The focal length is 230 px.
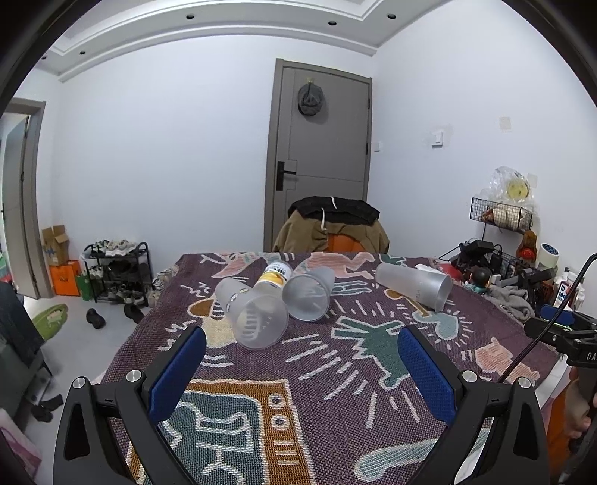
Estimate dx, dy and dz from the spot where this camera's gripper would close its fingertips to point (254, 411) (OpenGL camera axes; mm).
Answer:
(-52, -137, -84)

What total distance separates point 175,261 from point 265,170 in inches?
42.18

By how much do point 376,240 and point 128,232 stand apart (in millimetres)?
1922

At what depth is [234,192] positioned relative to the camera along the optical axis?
5.590 feet

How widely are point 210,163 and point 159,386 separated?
6.004 ft

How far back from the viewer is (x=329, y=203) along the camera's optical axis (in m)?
1.259

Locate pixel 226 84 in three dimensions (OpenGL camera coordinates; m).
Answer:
(-0.593, 1.400, -1.372)

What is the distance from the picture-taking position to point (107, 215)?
1456 millimetres

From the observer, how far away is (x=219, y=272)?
1.849 ft

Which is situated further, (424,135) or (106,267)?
(106,267)

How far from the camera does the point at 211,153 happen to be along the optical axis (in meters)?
1.557

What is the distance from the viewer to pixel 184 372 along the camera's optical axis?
0.263 feet

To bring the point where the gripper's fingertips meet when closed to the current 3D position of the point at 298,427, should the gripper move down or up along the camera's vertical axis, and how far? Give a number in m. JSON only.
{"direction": "down", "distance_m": 0.146}

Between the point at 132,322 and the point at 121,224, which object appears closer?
the point at 132,322

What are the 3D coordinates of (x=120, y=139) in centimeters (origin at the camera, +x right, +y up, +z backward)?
(-150.2, 100.2, -127.7)

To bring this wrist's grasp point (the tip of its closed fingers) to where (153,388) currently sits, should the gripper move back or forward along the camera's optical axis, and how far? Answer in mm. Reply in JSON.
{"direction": "back", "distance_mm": 72}

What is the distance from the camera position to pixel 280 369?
28.6 cm

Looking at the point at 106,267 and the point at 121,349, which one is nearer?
the point at 121,349

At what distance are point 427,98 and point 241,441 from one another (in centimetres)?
171.4

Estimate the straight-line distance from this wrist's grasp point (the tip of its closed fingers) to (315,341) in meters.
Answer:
0.243

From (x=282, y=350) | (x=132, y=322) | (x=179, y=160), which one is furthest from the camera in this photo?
(x=179, y=160)

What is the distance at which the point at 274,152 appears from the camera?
5.475 feet

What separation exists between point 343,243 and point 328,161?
900mm

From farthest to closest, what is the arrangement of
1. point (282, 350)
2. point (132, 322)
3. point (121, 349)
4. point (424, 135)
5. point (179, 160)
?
1. point (179, 160)
2. point (132, 322)
3. point (424, 135)
4. point (282, 350)
5. point (121, 349)

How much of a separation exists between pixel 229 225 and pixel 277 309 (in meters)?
1.588

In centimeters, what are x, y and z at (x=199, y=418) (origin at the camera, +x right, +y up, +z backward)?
(-11.1, -17.5, -19.0)

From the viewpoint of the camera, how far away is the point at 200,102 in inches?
54.34
